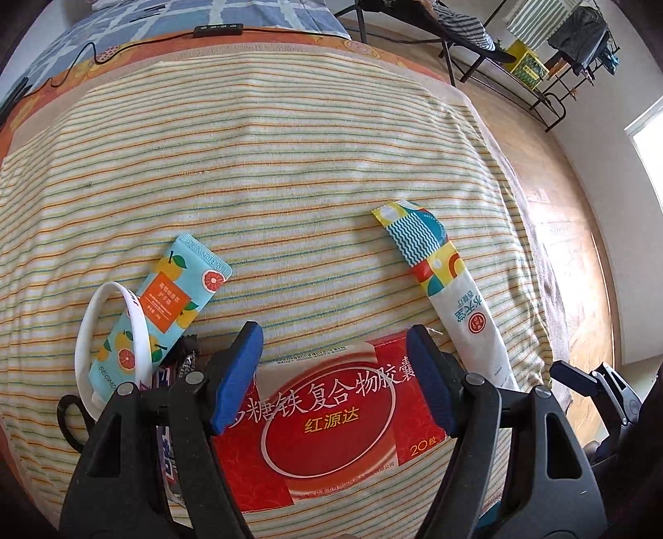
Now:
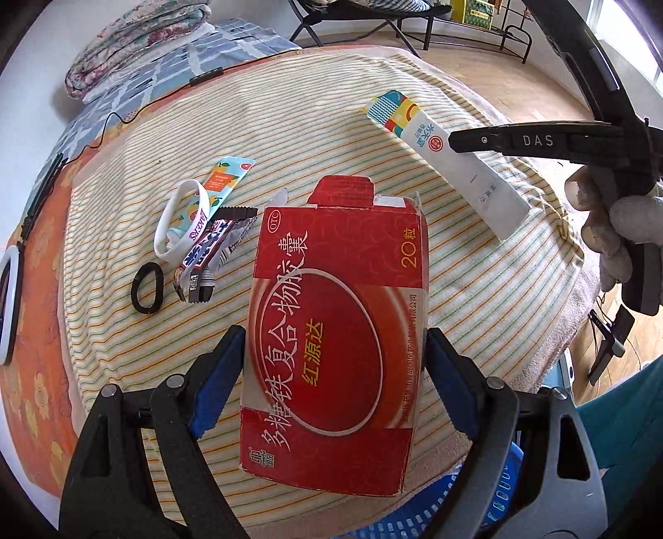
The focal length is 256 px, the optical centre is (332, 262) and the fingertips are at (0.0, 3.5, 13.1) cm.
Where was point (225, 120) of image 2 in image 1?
[206, 137]
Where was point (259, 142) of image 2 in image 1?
[246, 223]
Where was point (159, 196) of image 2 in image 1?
[78, 270]
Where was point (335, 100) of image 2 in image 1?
[383, 166]
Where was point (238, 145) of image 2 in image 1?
[211, 213]
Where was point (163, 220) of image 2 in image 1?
[80, 346]
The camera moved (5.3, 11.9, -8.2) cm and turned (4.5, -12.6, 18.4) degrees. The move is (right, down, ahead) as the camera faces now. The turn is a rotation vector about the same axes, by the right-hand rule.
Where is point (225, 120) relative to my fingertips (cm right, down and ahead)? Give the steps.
In image 1: (206, 137)
Lens distortion: too large to triangulate
Depth ≈ 24.7 cm
Right of the camera ≈ -12.5 cm
Down from the camera ≈ -16.5 cm
Offset = (right, down, depth) - fingertips = (-12.5, -16.5, 24.7) - (0.0, 3.5, 13.1) = (-12.5, -20.0, 11.6) cm
Between the fingers? no
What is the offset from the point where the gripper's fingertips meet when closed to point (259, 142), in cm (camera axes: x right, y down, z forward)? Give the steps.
In image 1: (246, 223)
Lens distortion: too large to triangulate
Depth ≈ 22.7 cm
Right of the camera ≈ -7.3 cm
Down from the camera ≈ -11.9 cm
Offset = (right, down, depth) - fingertips = (-7.3, -11.9, 22.7) - (0.0, 3.5, 13.1) = (-7.3, -15.4, 9.6) cm
Between the fingers? no
